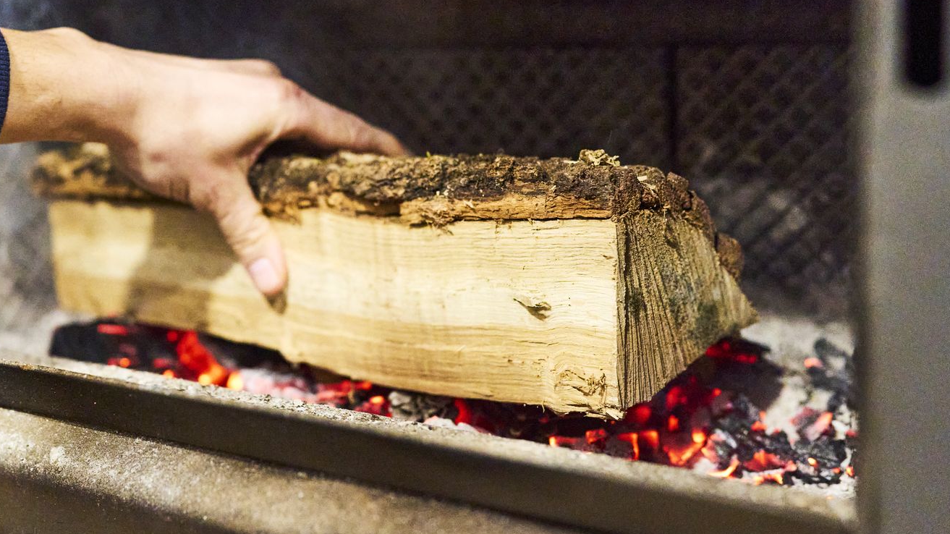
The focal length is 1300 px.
[INFO] real length of the split firewood log @ (423, 273): 13.5 inches
[INFO] the split firewood log @ (423, 273)_width: 4.5 inches
[INFO] depth to the split firewood log @ (423, 273): 25.3 inches
[INFO] the ash covered metal lip @ (333, 448) depth from viewpoint: 20.7 inches
